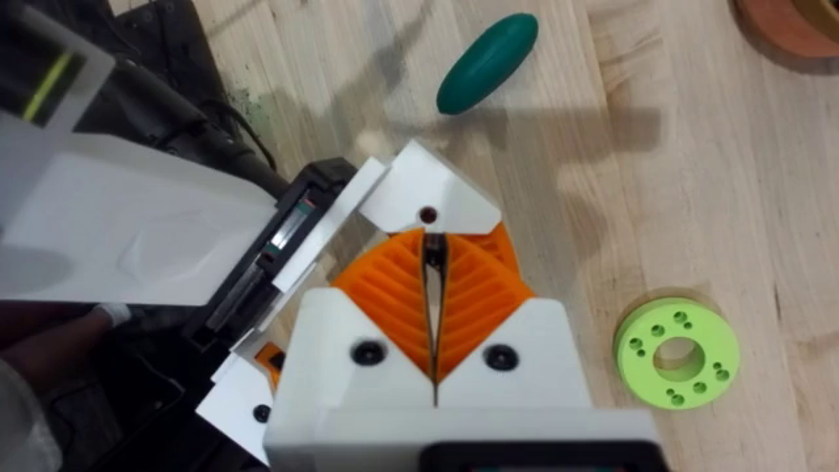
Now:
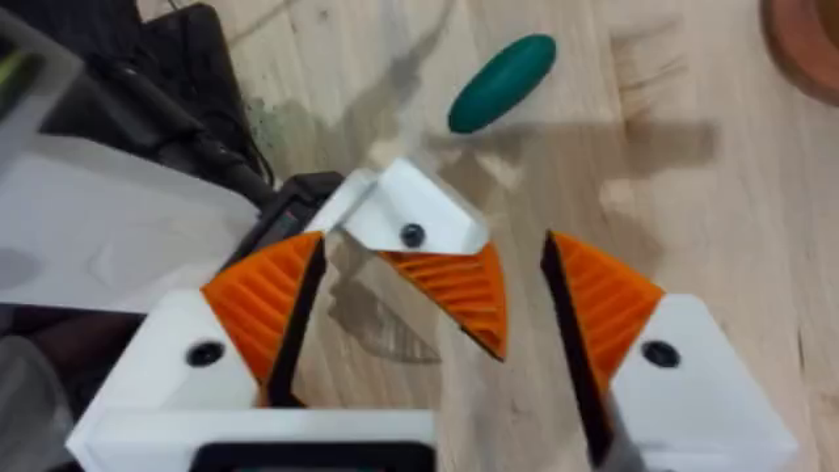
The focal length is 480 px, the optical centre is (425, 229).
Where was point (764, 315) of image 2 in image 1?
[743, 271]
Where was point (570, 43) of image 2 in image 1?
[551, 21]
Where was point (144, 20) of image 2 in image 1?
[116, 13]
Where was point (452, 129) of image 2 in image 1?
[441, 110]
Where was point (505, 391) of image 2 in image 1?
hidden
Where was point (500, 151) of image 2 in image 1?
[487, 131]
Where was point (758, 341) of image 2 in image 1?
[738, 296]
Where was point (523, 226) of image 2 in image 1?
[514, 201]
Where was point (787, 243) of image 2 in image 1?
[760, 202]
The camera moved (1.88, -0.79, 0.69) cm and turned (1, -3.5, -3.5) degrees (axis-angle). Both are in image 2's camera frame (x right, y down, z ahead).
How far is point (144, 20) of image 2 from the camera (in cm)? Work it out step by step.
Same point in image 1: (116, 13)
Lens distortion: small
Corrected for the turn = (116, 13) rotated by (-1, 3.5, 3.5) degrees = (171, 14)
Parallax in x = 171 - 144 = 27 px
Pixels from centre = 171 - 425 = -254 px
Depth = (focal length * move right - pixels from centre * move ahead) / parallax = (480 * 1.88 - (-254) * 0.69) / 27 = (902.4 - (-175.26)) / 27 = 1077.66 / 27 = 39.9 cm
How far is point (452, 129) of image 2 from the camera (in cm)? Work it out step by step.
Same point in image 1: (441, 110)
Lens distortion: small
Corrected for the turn = (441, 110) rotated by (-1, 3.5, 3.5) degrees = (477, 120)
Parallax in x = 477 - 452 = 25 px
Pixels from centre = 477 - 425 = 52 px
Depth = (focal length * move right - pixels from centre * move ahead) / parallax = (480 * 1.88 - 52 * 0.69) / 25 = (902.4 - 35.88) / 25 = 866.52 / 25 = 34.7 cm
